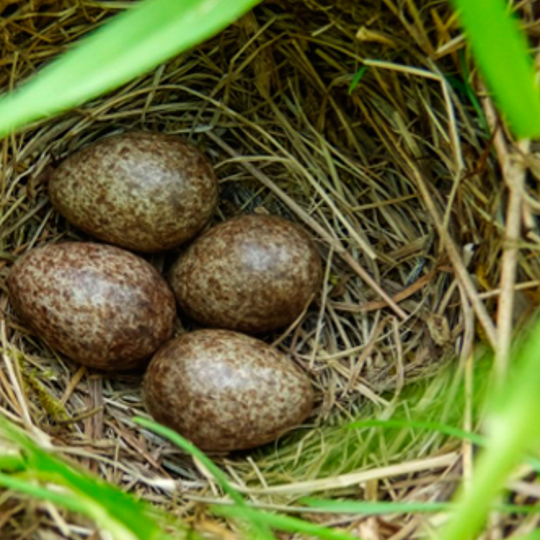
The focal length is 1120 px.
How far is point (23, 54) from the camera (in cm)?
15.6
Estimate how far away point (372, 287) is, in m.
0.170
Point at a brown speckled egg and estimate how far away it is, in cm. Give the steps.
Location: (225, 390)
Edges: (146, 379), (312, 403)
Apparent size = sqrt((312 - 146)^2 + (403 - 379)^2) = 168 px
Real size: about 2.4 cm
Depth = focal length * real size / apparent size = 1120 * 2.4 / 168 = 16.0 cm
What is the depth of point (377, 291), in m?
0.169
